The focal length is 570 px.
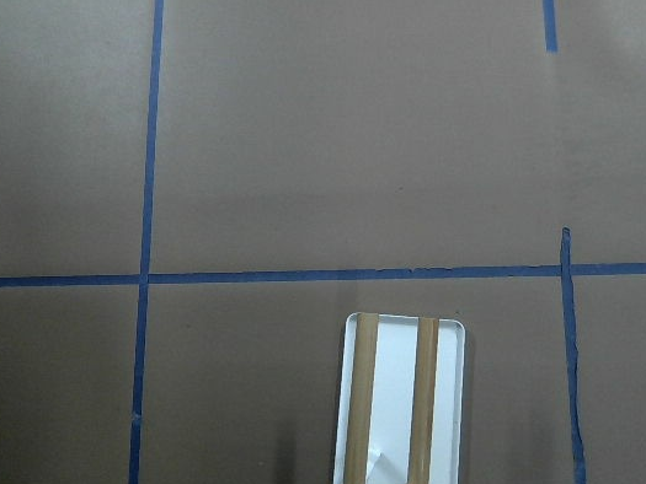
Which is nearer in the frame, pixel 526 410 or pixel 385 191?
pixel 526 410

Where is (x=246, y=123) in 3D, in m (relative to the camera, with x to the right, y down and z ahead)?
(-0.078, -0.121, 0.588)

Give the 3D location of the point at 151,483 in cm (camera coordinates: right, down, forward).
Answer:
(-16.2, 22.9, 54.5)

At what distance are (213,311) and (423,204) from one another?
0.228 metres

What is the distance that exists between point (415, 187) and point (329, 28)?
0.191m

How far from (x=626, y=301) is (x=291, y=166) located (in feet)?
1.082

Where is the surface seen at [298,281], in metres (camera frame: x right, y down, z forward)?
(-0.024, 0.038, 0.549)

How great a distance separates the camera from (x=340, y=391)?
0.523 meters

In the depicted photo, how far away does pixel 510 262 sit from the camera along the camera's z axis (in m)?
0.510

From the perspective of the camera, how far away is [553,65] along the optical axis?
53.2 cm

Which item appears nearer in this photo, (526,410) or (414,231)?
(526,410)

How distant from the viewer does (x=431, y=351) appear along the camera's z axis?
40.5 cm

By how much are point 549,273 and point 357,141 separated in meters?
0.217

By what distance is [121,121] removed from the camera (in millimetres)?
619

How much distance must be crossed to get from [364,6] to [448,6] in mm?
84

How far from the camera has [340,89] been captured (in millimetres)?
573

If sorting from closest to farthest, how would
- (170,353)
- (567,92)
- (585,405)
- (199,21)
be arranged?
(585,405), (567,92), (170,353), (199,21)

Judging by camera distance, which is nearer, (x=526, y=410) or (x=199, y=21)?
(x=526, y=410)

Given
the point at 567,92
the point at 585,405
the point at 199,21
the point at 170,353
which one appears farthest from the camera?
the point at 199,21

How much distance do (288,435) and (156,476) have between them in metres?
0.135

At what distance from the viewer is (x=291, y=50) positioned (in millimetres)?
591

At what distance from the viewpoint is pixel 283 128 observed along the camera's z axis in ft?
1.898

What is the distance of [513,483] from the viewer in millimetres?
478
